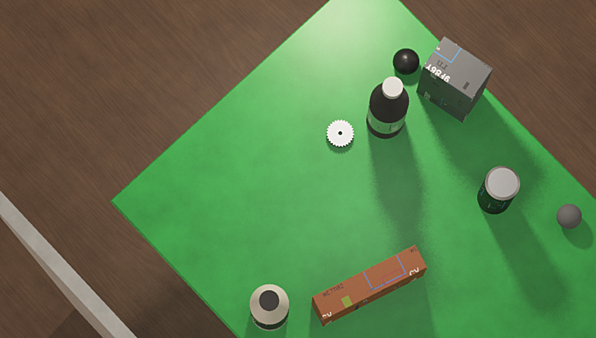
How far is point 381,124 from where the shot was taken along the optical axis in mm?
3071

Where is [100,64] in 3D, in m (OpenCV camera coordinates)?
(-0.375, -0.198, 3.813)

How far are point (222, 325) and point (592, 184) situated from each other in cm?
74.5

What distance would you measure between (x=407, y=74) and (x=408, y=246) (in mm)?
271

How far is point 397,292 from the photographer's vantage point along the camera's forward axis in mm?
3124

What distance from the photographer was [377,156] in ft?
10.383

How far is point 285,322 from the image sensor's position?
10.209ft

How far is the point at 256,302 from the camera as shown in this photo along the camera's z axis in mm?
2999

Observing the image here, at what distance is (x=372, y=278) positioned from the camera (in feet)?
9.959

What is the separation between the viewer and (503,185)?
3.021 meters

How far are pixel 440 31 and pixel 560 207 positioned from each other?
30.94 inches

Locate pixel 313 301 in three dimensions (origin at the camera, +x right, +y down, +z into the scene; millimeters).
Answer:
(23, 201, 3052)

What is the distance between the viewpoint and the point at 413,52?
10.370 ft

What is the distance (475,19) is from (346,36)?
689 mm

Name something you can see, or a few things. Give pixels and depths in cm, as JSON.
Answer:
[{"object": "box", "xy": [453, 79], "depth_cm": 301.8}, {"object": "gear", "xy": [337, 129], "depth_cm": 315.9}]
